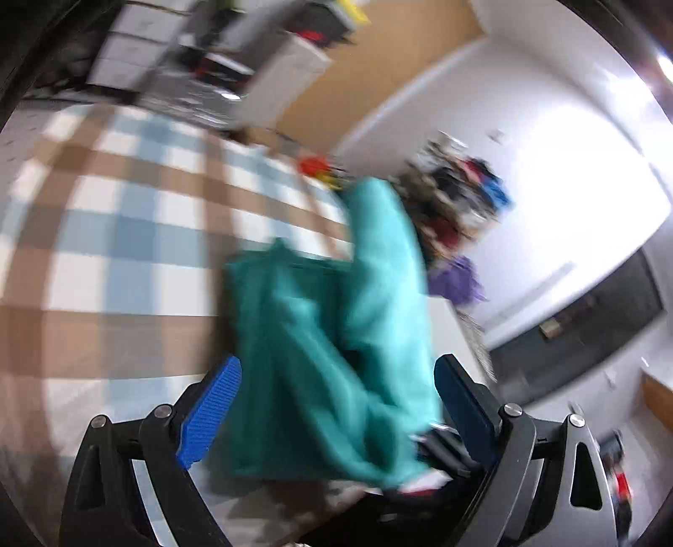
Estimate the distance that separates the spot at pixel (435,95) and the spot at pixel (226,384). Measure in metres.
2.333 m
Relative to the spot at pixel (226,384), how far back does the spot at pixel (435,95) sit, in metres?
1.469 m
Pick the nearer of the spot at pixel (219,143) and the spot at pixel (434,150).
the spot at pixel (219,143)
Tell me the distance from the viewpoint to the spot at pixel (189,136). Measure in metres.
0.402 m
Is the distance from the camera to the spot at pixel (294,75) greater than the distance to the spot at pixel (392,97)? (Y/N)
N
